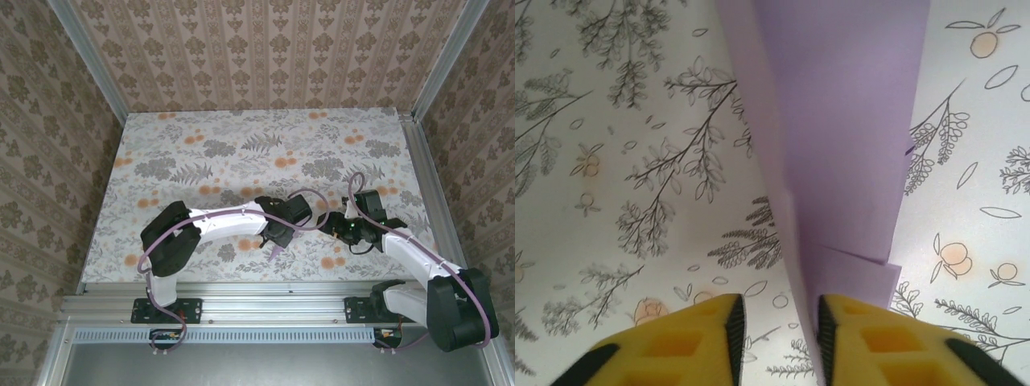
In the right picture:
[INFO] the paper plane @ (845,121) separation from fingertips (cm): 6.8
